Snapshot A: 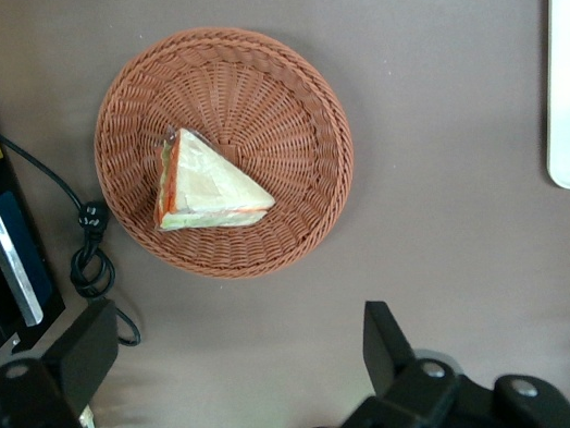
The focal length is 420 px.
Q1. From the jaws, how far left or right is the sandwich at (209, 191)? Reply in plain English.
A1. Approximately 5.6 cm to the left.

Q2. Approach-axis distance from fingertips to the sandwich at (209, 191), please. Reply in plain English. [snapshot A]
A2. Approx. 28.8 cm.

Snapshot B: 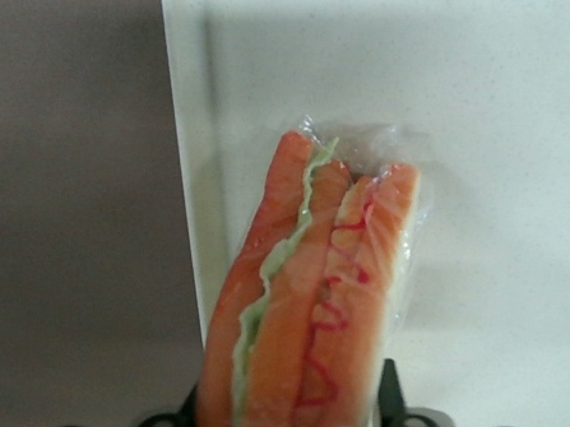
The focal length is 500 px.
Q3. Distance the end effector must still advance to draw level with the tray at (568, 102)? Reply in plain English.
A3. About 2.1 cm along the axis.

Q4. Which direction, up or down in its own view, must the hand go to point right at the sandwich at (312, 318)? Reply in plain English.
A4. Up, in the image.

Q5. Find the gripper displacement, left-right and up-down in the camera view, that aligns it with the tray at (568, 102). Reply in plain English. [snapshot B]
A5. Slide 9.0 cm to the right and 9.2 cm up.

